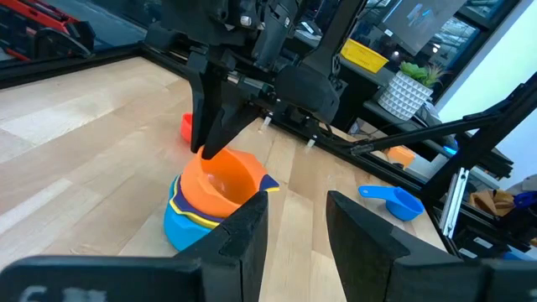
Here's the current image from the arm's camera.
1. I want to know the distance between the gripper fingertips and the orange cup at (221, 179). Use inches. Just the number.
6.8
